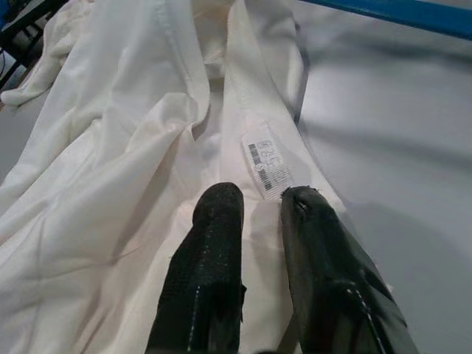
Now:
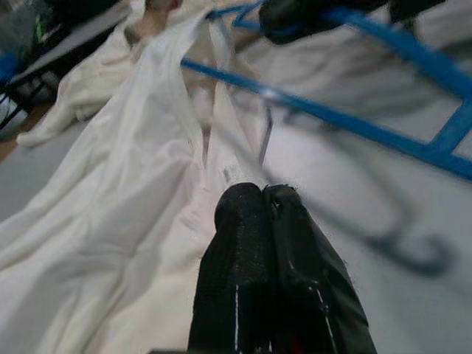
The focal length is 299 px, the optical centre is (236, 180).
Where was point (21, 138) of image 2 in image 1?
[5, 96]
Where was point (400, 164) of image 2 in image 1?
out of view
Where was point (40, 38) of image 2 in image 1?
out of view
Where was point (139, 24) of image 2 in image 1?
out of view
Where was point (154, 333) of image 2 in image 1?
out of view
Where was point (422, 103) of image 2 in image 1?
out of view
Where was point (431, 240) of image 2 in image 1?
out of view
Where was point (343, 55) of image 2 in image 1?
out of view
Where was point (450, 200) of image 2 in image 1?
out of view
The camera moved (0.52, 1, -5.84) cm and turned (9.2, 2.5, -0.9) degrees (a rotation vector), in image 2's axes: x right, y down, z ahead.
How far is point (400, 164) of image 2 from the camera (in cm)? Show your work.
Match in image 1: out of view, so can't triangulate
Depth by eye ≈ 15.2 cm
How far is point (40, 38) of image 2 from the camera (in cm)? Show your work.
Match in image 1: out of view, so can't triangulate
Depth by eye ≈ 122.1 cm
